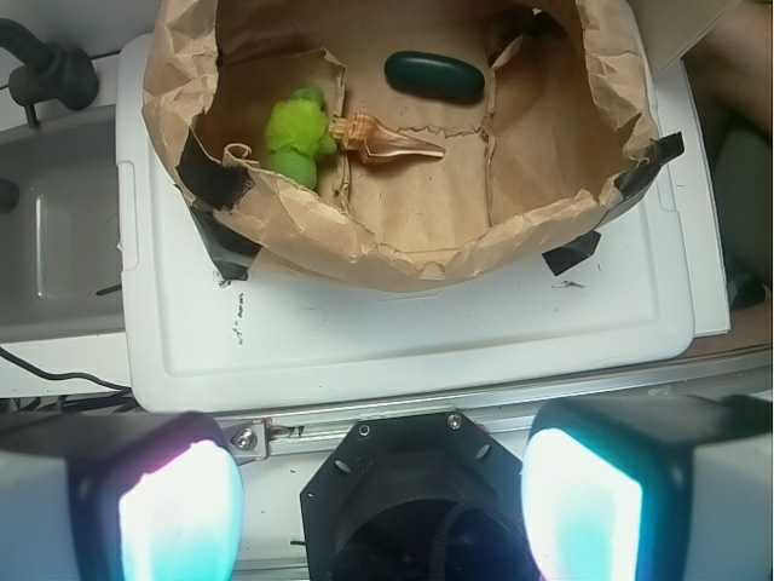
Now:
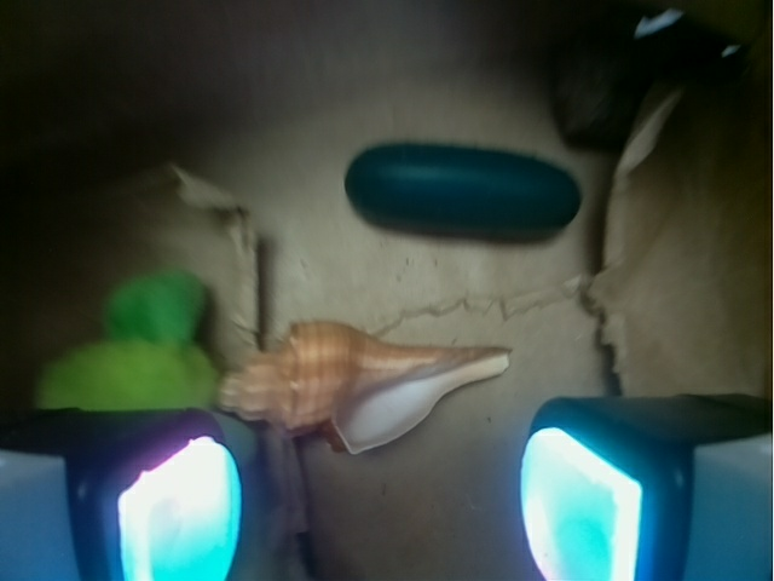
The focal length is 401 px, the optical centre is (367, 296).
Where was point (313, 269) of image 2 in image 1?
[365, 104]
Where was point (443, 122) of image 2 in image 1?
[433, 50]
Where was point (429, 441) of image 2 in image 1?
[402, 180]
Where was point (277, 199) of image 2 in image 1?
[355, 73]
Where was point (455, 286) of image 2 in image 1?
[425, 119]
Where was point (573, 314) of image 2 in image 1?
[477, 140]
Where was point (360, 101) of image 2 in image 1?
[397, 36]
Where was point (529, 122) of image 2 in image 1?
[473, 54]
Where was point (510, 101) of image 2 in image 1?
[466, 43]
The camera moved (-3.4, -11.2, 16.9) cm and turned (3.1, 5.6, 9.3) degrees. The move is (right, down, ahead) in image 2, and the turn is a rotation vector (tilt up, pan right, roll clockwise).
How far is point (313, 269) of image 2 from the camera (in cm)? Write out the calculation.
In image 1: (365, 104)
Lens distortion: small
With the camera's turn undone = (365, 104) rotated by (-3.1, -5.6, -9.3) degrees = (297, 134)
Parallax in y = 134 - 269 = -135 px
Pixels from centre = 134 - 296 = -162 px
Depth = (focal length * move down - pixels from centre * move ahead) / parallax = (401 * (-11.2) - (-162) * 16.9) / (-135) = (-4491.2 - (-2737.8)) / (-135) = -1753.4 / (-135) = 13.0 cm
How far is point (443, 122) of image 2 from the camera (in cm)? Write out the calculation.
In image 1: (433, 50)
Lens distortion: too large to triangulate
Estimated depth: about 13.2 cm
